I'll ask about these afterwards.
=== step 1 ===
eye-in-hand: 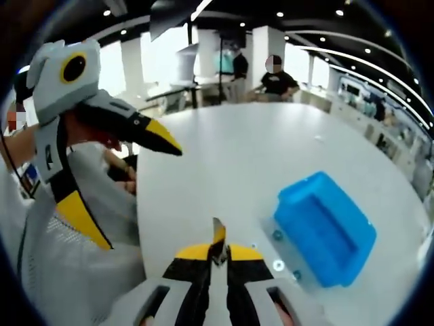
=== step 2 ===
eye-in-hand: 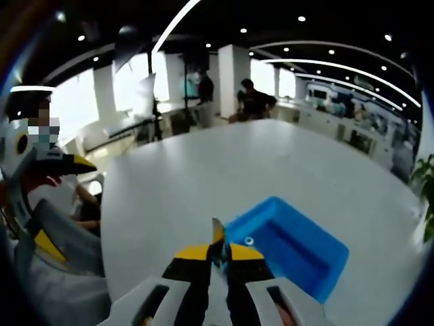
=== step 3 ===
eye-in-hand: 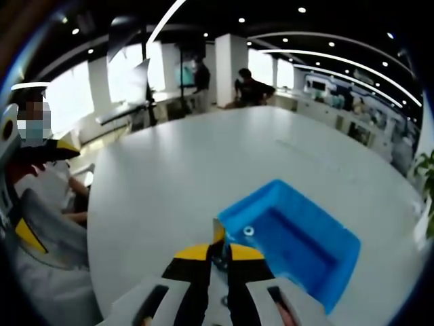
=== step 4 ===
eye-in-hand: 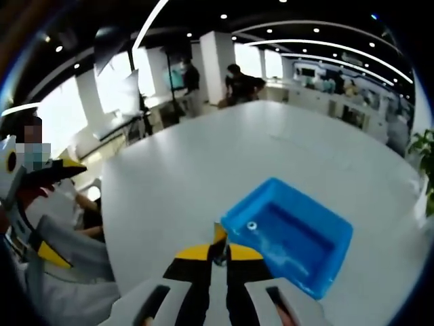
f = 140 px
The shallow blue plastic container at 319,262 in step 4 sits 15 cm from the camera.
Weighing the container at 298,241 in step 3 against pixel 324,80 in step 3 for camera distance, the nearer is the container at 298,241 in step 3.
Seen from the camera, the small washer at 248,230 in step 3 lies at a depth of 19 cm.
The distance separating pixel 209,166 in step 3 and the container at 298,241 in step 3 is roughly 24 cm.
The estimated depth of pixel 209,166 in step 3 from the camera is 33 cm.
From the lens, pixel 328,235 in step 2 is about 15 cm away.
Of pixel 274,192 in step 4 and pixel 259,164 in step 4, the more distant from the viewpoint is pixel 259,164 in step 4.
